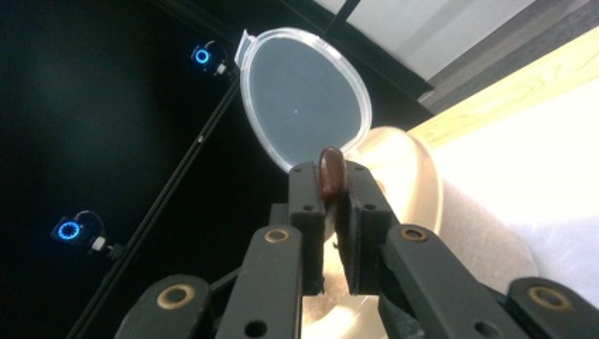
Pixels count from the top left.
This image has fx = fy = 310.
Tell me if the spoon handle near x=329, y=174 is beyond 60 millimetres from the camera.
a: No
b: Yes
b

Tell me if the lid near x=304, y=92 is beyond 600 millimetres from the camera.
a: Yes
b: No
b

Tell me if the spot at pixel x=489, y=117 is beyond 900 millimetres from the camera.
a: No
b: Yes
a

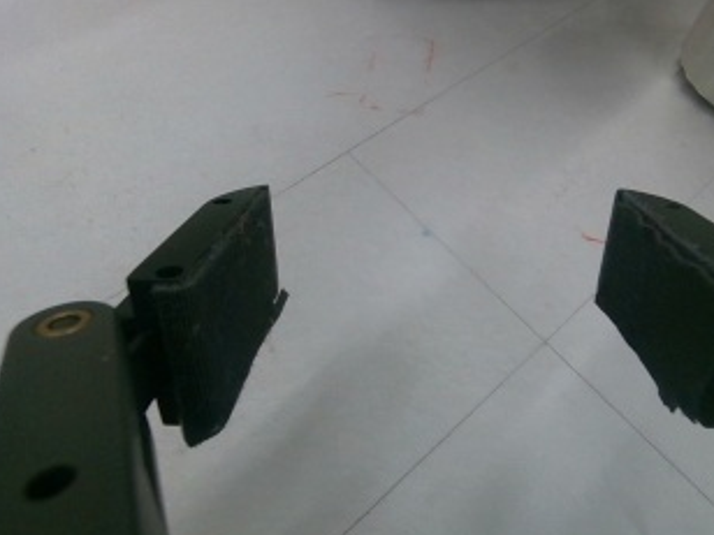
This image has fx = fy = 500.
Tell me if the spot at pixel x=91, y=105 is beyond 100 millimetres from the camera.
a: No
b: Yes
b

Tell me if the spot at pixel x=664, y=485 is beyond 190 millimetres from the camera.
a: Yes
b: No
b

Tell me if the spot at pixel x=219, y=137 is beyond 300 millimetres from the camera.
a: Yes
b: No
b

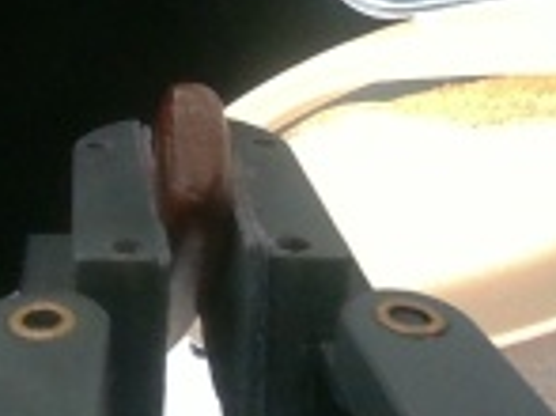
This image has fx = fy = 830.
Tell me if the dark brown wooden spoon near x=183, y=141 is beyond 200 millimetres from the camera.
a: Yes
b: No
b

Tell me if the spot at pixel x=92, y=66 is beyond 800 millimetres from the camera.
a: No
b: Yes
b

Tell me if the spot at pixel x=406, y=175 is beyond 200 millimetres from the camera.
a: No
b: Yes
b

